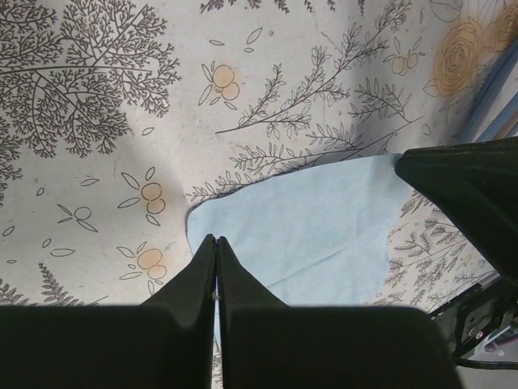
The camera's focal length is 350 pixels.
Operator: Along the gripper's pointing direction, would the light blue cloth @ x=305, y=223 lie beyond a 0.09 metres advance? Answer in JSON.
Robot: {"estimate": false}
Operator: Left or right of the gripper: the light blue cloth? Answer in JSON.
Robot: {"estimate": "right"}
